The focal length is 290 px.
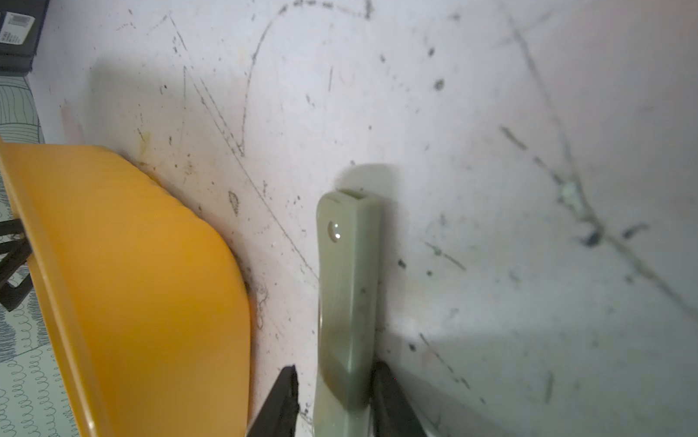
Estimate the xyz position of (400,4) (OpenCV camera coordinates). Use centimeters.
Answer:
(1.2, -4.7, 6.9)

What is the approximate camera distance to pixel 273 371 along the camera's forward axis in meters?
0.140

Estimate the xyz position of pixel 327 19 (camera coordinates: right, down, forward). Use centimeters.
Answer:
(-0.6, -5.2, 8.2)

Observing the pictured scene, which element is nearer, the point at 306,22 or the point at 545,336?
the point at 545,336

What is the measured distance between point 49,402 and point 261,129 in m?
0.813

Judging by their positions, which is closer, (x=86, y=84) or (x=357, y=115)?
(x=357, y=115)

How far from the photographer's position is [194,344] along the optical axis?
0.109 m

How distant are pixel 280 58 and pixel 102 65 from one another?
0.206 metres

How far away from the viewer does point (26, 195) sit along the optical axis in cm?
10.9

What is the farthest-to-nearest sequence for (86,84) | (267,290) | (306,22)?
(86,84), (267,290), (306,22)

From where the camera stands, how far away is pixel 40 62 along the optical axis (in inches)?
13.87

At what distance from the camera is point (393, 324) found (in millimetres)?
90

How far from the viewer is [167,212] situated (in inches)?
5.27

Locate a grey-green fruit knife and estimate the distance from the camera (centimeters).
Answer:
(346,299), 8.5 centimeters

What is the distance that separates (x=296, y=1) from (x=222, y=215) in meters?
0.092

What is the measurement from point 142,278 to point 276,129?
0.070 metres

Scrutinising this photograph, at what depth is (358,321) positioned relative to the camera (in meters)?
0.085

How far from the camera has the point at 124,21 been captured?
0.167 metres
